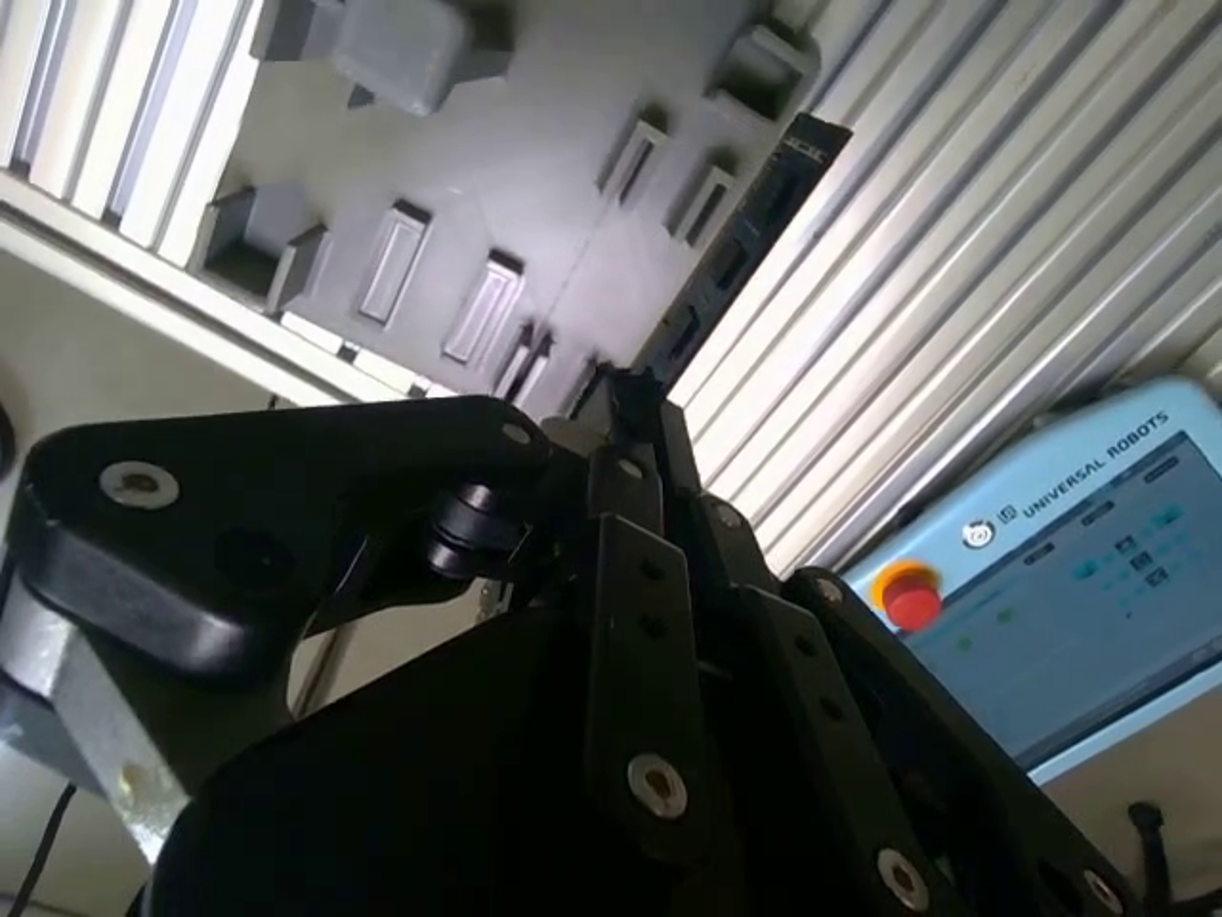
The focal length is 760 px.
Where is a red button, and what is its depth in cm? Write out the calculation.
Pixel: (909, 600)
Opposite edges: (899, 577), (924, 626)
Size in pixels = √((924 − 899)² + (626 − 577)²) = 55 px
Physical size ≈ 2.9 cm
Depth = focal length × physical size ÷ size in pixels = 760 × 2.9 ÷ 55 = 40.1 cm
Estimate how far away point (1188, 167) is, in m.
0.340
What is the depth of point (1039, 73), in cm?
32.2
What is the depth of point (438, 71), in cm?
19.3
